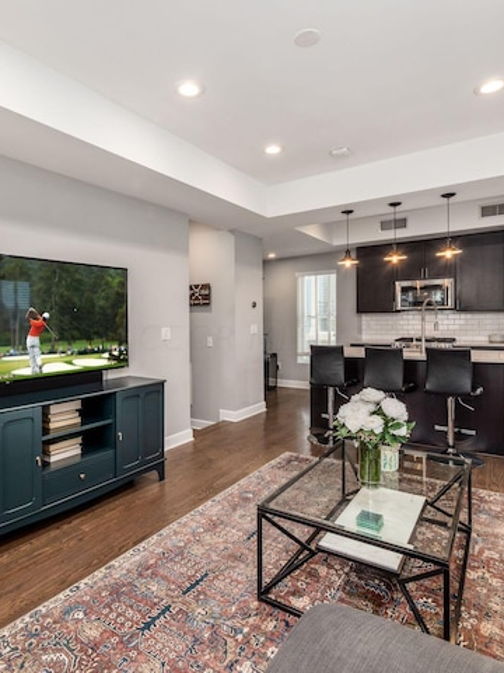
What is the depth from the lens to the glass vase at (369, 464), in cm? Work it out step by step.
Edges: (369, 444), (369, 486)
Physical size across the view: about 22.3 cm
Size in pixels = 486 - 444 = 42 px
Focal length: about 440 px
Depth = focal length * physical size / size in pixels = 440 * 22.3 / 42 = 233.6 cm
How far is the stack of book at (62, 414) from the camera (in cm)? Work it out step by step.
Edges: (43, 419), (81, 419)
Physical size across the view: about 26.3 cm
Size in pixels = 81 - 43 = 38 px
Depth = focal length * physical size / size in pixels = 440 * 26.3 / 38 = 304.5 cm
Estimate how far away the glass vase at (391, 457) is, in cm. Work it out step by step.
Edges: (390, 446), (390, 472)
Physical size across the view: about 14.8 cm
Size in pixels = 472 - 446 = 26 px
Depth = focal length * physical size / size in pixels = 440 * 14.8 / 26 = 250.5 cm
